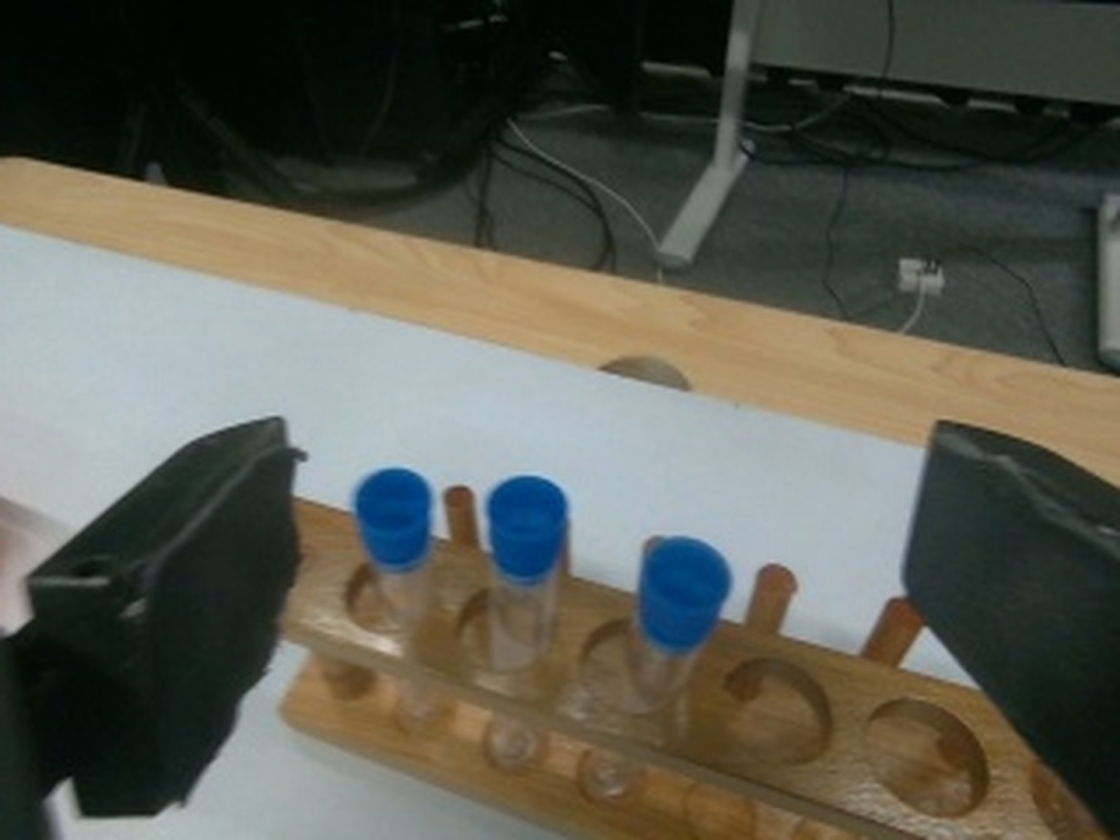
- the blue cap near (687, 572) to the wooden test-tube rack near (817, 743) straight line: 0.054 metres
- the wooden test-tube rack near (817, 743) distance from lens: 0.156 metres
- width across the blue cap near (687, 572): 0.015 metres
